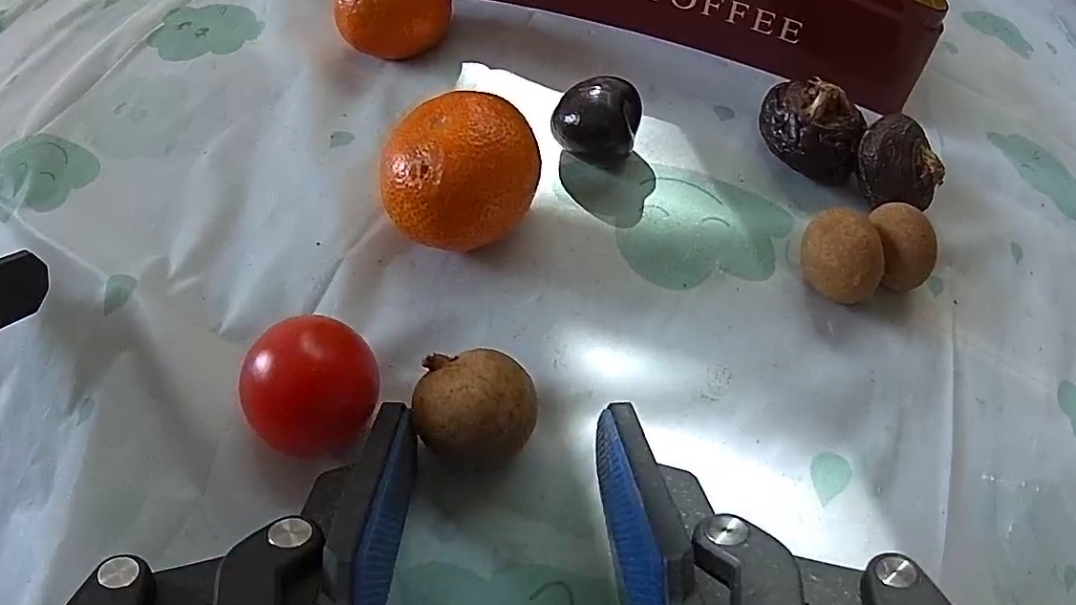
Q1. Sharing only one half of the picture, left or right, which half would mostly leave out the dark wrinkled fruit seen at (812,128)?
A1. left

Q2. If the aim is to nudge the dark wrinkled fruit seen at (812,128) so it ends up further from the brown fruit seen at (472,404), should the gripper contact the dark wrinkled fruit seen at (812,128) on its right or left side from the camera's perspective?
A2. left

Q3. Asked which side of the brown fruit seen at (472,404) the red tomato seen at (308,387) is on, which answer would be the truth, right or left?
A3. left

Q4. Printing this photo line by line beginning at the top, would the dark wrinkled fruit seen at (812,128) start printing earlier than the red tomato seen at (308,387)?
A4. yes

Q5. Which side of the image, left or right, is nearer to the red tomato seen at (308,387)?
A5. left

